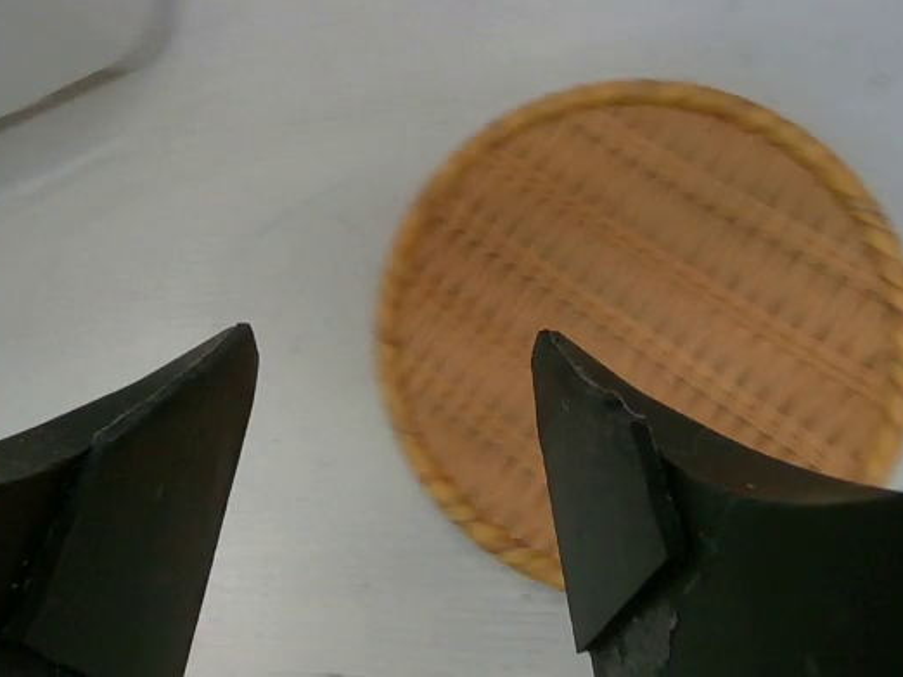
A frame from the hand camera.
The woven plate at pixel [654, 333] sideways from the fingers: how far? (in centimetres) Laterally, the woven plate at pixel [654, 333] lies away from the gripper tips by 9 cm to the right.
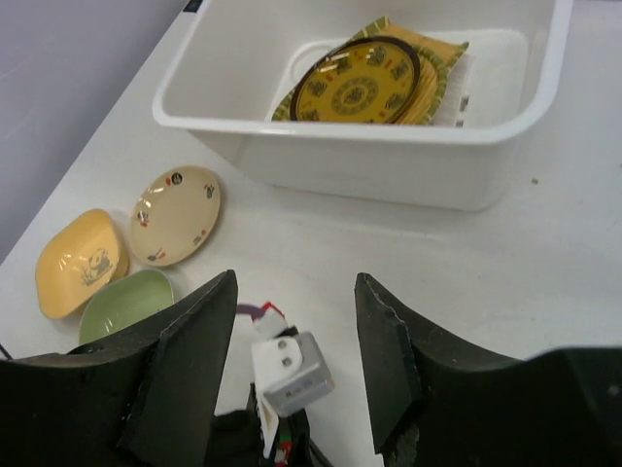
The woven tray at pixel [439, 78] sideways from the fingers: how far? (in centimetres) Laterally, the woven tray at pixel [439, 78] lies away from the gripper tips by 13 cm to the right.
